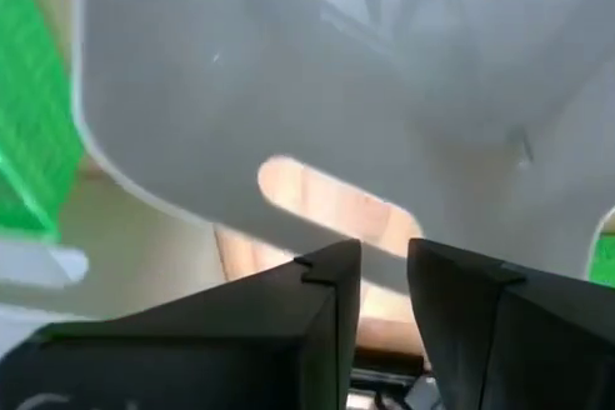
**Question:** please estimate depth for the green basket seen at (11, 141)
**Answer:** Maybe 13 centimetres.

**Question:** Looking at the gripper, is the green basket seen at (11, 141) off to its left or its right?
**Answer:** Left, that's it.

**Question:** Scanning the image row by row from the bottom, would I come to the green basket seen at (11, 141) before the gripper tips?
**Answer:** No.

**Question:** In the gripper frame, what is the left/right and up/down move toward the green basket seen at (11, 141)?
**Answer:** You'd move 12 centimetres left and 3 centimetres up.

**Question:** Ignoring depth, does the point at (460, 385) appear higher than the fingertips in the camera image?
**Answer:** No.

